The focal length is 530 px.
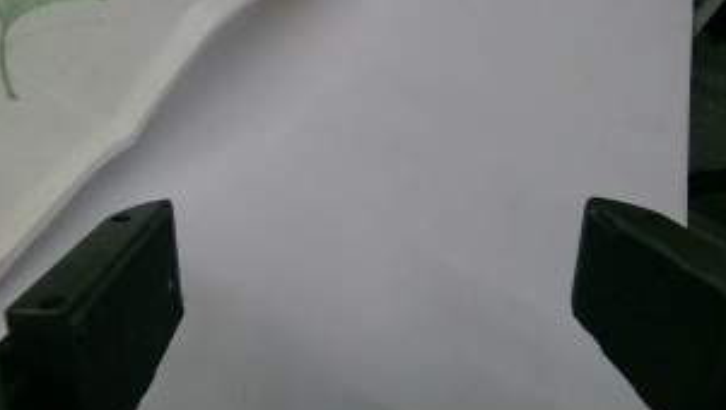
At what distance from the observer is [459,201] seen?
18.2 centimetres

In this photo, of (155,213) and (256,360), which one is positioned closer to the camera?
(155,213)

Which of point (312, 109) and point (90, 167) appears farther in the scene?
point (312, 109)

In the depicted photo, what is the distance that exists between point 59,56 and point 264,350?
107 mm

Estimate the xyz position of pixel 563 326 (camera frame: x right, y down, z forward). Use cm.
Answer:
(5.9, 3.6, 16.0)

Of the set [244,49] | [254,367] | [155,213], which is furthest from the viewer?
[244,49]

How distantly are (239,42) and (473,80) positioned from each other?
101 mm

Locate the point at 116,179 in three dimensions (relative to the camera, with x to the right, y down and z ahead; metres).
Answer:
(-0.073, -0.008, 0.151)

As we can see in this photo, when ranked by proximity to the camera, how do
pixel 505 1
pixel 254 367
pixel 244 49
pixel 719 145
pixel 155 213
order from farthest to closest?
pixel 719 145
pixel 505 1
pixel 244 49
pixel 254 367
pixel 155 213

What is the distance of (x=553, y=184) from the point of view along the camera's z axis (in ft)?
0.657

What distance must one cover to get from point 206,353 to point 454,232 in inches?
3.39

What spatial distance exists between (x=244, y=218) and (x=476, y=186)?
0.273 feet

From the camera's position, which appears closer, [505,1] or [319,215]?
[319,215]

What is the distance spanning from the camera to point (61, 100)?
0.145m

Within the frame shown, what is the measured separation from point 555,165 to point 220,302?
139 millimetres

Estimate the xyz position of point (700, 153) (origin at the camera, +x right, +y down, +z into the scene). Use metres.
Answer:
(1.003, -0.156, 1.611)

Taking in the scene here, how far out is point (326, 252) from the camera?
0.155m

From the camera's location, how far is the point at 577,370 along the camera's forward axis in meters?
0.152

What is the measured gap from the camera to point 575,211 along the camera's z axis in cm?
19.3

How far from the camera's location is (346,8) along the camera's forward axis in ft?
0.801

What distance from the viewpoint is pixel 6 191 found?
0.130 meters

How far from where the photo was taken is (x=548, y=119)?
22.6 cm

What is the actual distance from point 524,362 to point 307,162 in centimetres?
9.0
